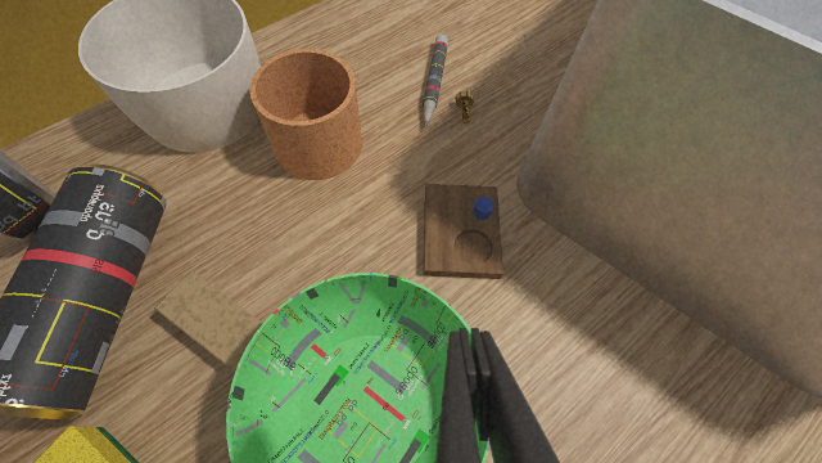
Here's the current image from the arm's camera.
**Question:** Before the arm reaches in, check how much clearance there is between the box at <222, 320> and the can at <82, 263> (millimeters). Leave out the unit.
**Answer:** 16

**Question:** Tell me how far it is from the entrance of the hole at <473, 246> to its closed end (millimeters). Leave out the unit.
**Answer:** 5

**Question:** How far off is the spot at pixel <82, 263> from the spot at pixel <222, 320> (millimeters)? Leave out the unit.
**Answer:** 75

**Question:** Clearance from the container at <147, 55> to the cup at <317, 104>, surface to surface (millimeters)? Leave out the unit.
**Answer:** 14

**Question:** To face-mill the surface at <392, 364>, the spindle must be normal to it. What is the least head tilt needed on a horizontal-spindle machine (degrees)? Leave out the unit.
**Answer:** 90

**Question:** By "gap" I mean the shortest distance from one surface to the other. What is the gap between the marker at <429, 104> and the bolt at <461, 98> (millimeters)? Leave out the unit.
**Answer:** 13

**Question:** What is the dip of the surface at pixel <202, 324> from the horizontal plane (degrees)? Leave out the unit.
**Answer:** 0

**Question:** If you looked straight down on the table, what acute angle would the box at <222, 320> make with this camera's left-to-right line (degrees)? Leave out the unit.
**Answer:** 34

